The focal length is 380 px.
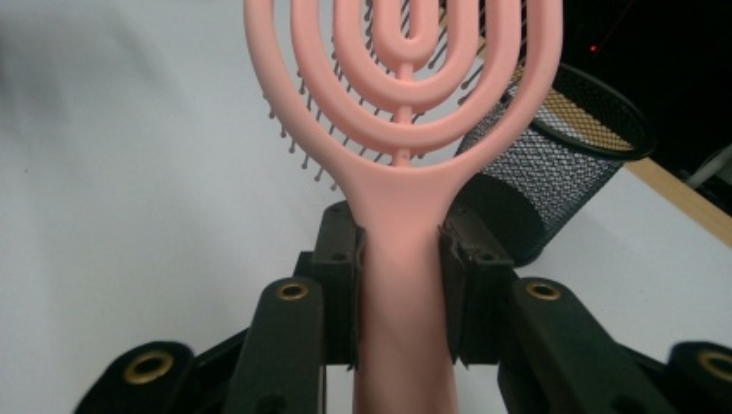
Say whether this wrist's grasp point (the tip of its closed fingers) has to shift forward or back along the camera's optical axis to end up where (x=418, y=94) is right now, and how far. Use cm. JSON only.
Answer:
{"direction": "back", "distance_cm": 3.8}

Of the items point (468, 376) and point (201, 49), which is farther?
point (201, 49)

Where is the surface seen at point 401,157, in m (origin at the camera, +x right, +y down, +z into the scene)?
(0.007, -0.010, 0.075)

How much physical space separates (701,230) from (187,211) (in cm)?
40.3

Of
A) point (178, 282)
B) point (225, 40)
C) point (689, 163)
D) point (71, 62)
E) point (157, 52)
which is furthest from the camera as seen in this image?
point (689, 163)

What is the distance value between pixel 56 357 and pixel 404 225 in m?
0.163

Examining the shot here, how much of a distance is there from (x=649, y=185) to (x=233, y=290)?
0.394 m

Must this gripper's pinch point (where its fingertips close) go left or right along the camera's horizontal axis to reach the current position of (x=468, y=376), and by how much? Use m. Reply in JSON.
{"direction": "right", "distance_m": 0.043}

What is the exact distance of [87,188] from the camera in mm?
205

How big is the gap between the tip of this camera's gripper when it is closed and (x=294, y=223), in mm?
122

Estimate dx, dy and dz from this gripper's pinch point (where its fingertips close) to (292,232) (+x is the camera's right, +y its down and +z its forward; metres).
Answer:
(-0.051, 0.008, 0.106)

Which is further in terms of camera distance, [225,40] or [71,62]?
[225,40]

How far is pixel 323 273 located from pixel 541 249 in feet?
0.692

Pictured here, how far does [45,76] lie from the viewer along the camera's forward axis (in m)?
0.256

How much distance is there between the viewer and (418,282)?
7.7 centimetres

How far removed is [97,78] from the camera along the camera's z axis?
0.267 metres

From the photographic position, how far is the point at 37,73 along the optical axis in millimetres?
256

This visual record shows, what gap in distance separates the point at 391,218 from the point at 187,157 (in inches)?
8.02

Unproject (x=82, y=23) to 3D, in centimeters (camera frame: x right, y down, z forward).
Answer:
(-23.3, -15.1, 30.6)

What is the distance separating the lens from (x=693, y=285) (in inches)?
10.63

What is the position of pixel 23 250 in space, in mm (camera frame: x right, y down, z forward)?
(-161, 21, 176)

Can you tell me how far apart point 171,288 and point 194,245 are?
0.026 meters

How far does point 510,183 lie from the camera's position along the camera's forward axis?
0.645ft

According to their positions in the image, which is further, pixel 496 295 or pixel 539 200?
pixel 539 200

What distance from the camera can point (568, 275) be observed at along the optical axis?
0.814ft

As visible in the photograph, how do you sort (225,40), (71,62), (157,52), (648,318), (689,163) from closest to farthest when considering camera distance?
(648,318) < (71,62) < (157,52) < (225,40) < (689,163)

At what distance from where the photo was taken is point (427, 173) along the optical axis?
7.6 cm
